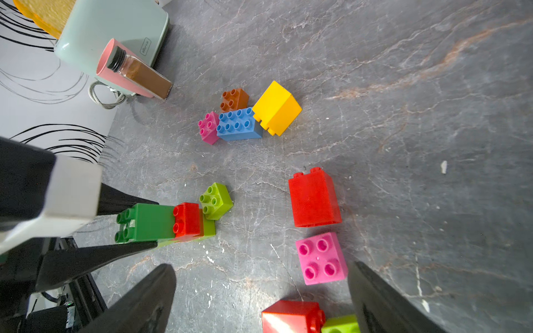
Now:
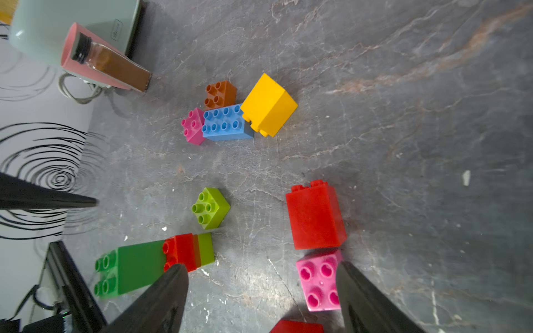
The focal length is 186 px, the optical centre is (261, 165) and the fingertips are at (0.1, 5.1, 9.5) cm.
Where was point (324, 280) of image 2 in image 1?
[320, 255]
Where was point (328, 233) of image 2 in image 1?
[324, 213]
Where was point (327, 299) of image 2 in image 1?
[322, 272]
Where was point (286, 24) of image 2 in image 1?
[295, 43]
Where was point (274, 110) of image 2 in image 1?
[281, 110]
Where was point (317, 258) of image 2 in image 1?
[314, 236]
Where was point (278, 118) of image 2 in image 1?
[285, 118]
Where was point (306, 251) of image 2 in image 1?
[305, 232]
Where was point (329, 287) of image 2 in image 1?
[324, 261]
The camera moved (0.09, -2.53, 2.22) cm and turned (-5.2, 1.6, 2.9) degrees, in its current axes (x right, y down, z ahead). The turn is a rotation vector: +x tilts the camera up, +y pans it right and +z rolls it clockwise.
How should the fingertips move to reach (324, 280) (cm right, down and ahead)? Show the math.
Match in image 1: (320, 255)
Lens distortion: small
With the camera's turn undone = (320, 255) rotated by (5.2, -1.6, -2.9) degrees = (316, 232)
Parallax in y = 232 - 280 = -48 px
Pixels from centre = 232 - 165 = 67 px
Depth = (focal length * move down - pixels from centre * move ahead) / parallax = (186 * (-2.53) - 67 * 2.22) / (-48) = (-470.58 - 148.74) / (-48) = -619.32 / (-48) = 12.9 cm
Right of the camera: about 4.4 cm
Down from the camera: about 7.4 cm
From the fingertips = (right, down, depth) - fingertips = (4.4, 7.4, 12.9) - (0.1, 5.1, 9.5) = (4.3, 2.3, 3.4) cm
Between the fingers? no
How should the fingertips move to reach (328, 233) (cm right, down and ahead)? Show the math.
Match in image 1: (324, 213)
Lens distortion: small
With the camera's turn undone = (324, 213) rotated by (5.2, -1.6, -2.9) degrees = (319, 192)
Parallax in y = 192 - 233 = -41 px
Pixels from centre = 192 - 165 = 27 px
Depth = (focal length * move down - pixels from centre * move ahead) / parallax = (186 * (-2.53) - 27 * 2.22) / (-41) = (-470.58 - 59.94) / (-41) = -530.52 / (-41) = 12.9 cm
Right of the camera: about 4.7 cm
Down from the camera: about 4.4 cm
From the fingertips = (right, down, depth) - fingertips = (4.7, 4.4, 12.9) - (0.1, 5.1, 9.5) = (4.6, -0.7, 3.4) cm
Between the fingers? no
